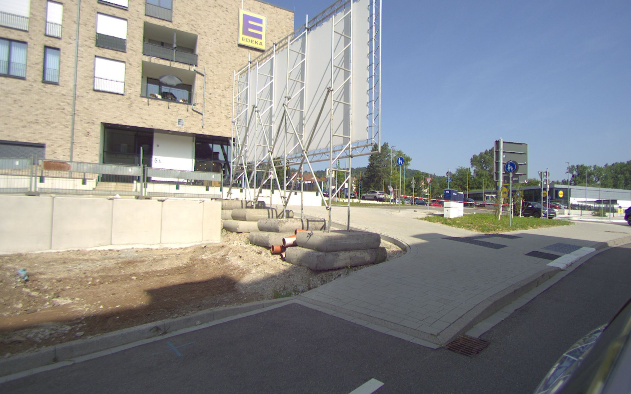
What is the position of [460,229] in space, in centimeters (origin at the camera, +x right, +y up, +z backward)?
(516, -122, -1130)

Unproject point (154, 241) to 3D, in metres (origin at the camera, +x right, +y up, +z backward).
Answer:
(-3.60, -1.06, -7.52)

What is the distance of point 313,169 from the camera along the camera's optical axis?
7.02 metres

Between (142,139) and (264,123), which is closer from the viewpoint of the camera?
(264,123)

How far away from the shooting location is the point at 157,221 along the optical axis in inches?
297

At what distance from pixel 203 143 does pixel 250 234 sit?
26730 millimetres

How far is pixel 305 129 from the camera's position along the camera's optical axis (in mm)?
8365

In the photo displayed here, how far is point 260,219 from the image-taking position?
26.1ft

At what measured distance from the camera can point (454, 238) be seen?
31.1 ft

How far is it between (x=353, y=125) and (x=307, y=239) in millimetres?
2549

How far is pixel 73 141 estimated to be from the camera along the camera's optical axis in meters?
22.7

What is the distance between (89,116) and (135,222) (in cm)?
2063

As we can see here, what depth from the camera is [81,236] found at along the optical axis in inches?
260

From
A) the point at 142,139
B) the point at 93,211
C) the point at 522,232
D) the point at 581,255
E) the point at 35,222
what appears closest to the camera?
the point at 35,222

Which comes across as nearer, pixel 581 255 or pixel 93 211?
pixel 93 211

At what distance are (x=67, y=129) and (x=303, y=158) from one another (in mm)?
22148

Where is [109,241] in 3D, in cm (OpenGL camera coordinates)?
(-428, -99, -693)

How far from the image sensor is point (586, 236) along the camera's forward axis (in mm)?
10893

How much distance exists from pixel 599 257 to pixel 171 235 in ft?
34.5

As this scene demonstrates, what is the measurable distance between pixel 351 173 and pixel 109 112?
23.4 metres

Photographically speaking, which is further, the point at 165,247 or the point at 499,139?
the point at 499,139

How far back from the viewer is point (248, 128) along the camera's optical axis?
9486mm

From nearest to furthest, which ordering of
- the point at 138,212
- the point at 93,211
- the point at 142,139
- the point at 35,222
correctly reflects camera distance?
the point at 35,222 → the point at 93,211 → the point at 138,212 → the point at 142,139
